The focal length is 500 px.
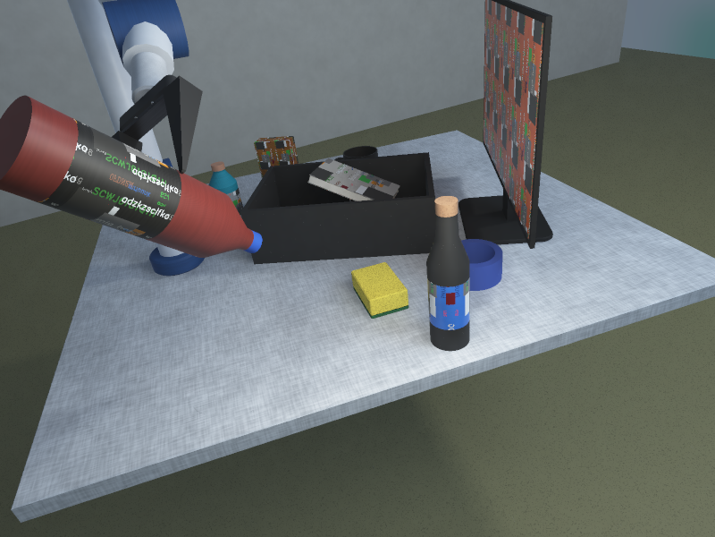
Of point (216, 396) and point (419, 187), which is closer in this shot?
point (216, 396)

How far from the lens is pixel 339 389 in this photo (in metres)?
0.706

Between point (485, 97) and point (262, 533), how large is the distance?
3.844 ft

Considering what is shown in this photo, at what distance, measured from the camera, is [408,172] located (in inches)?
46.31

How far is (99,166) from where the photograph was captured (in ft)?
1.562

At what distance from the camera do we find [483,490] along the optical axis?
1235 millimetres

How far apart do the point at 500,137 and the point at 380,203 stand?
0.291 m

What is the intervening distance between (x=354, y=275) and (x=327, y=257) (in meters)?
0.150

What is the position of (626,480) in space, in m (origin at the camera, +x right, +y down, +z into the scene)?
(0.654, 0.513, 1.213)

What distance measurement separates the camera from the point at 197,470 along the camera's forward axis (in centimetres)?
138.4

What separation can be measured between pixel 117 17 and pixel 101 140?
275 mm

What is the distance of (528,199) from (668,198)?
207.4cm

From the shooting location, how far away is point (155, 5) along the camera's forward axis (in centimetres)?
67.4

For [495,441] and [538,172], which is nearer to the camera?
[538,172]

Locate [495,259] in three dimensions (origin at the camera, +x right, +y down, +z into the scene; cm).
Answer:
(23.8, -1.5, 86.1)

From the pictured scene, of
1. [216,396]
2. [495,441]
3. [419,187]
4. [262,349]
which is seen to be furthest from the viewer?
[495,441]

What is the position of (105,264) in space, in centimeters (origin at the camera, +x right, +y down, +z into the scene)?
(-56.9, -0.9, 112.6)

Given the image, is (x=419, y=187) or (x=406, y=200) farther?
(x=419, y=187)

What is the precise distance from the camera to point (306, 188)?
1218mm

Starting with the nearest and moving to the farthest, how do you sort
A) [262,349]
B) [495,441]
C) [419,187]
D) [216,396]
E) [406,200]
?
[216,396] < [262,349] < [406,200] < [419,187] < [495,441]

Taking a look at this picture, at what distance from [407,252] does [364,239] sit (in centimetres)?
9.2

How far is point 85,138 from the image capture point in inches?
18.48

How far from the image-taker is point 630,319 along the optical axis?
0.790 meters
